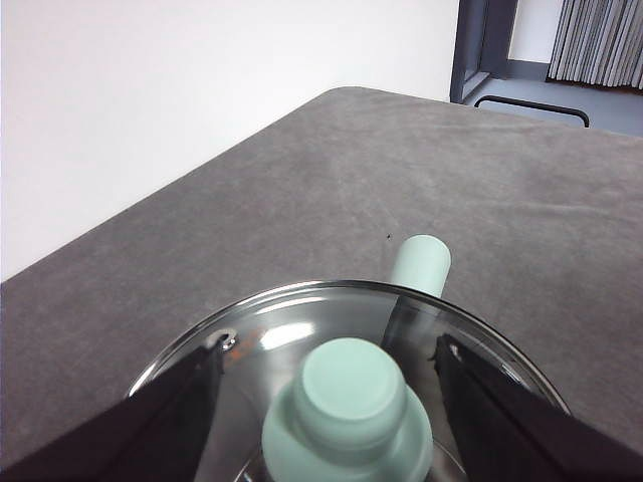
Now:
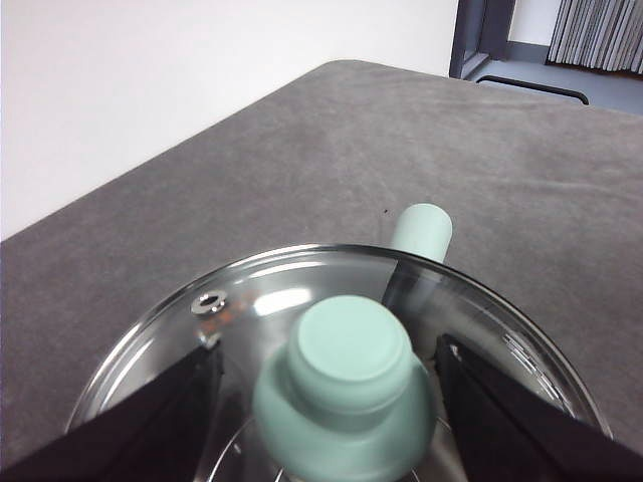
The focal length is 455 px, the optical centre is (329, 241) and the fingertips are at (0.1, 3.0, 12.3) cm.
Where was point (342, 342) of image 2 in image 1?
[343, 383]
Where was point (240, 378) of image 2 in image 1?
[251, 409]
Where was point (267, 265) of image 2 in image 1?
[274, 302]
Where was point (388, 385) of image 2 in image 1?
[385, 422]
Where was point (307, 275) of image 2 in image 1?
[312, 310]
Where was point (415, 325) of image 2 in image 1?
[414, 356]
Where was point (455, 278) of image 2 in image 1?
[452, 312]
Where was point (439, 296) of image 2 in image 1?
[437, 329]
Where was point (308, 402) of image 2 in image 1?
[313, 438]
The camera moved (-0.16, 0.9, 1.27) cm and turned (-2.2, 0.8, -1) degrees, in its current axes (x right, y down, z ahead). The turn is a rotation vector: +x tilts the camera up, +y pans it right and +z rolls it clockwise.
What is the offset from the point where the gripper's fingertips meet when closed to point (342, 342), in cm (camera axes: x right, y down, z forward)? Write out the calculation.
In image 1: (343, 383)
Lens distortion: small
Corrected for the turn = (343, 383) rotated by (2.2, -0.8, 1) degrees = (334, 364)
Shift in y = 364 − 342 = 22 px
Pixels from centre = 364 − 241 = 123 px
Depth = (focal length × move down − pixels from centre × move ahead) ÷ shift = (455 × 0.9 − 123 × 1.27) ÷ 22 = (409.5 − 156.21) ÷ 22 = 253.29 ÷ 22 = 11.5 cm
Right of the camera = (x − centre x) × depth ÷ focal length = (342 − 329) × 11.5 ÷ 455 = 0.3 cm
Down from the camera = (y − centre y) × depth ÷ focal length = (342 − 241) × 11.5 ÷ 455 = 2.6 cm
Offset = (right, down, depth) − fingertips = (0.3, 2.6, 11.5) − (0.1, 3.0, 12.3) = (0.2, -0.4, -0.8) cm
Between the fingers? yes
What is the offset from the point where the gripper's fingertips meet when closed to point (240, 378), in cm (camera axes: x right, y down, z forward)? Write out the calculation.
In image 1: (251, 409)
Lens distortion: small, but there's too little parallax to triangulate reliably
Depth ≈ 16.9 cm
Right of the camera = (x − centre x) × depth ÷ focal length = (240 − 329) × 16.9 ÷ 455 = -3.3 cm
Down from the camera = (y − centre y) × depth ÷ focal length = (378 − 241) × 16.9 ÷ 455 = 5.1 cm
Offset = (right, down, depth) − fingertips = (-3.3, 5.1, 16.9) − (0.1, 3.0, 12.3) = (-3.4, 2.1, 4.6) cm
Between the fingers? no
